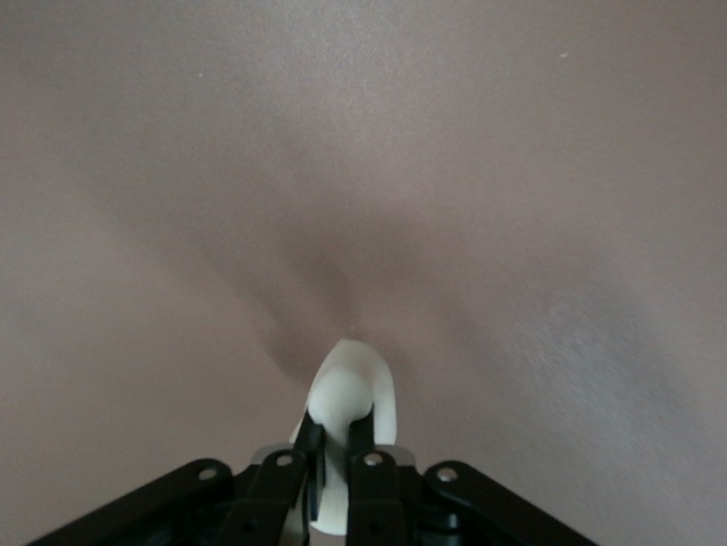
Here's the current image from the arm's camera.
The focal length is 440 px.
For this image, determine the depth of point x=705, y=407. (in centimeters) Its depth is about 19.4 cm.
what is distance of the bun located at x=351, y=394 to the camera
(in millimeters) It's about 146 mm away.
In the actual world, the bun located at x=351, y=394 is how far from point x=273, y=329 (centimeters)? I'd say 7.4 cm.
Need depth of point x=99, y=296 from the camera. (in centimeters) Its depth is about 21.4 cm.
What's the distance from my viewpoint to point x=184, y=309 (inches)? Roughly 8.3 in from the viewpoint.
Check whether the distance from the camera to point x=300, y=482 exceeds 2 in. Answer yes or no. Yes.
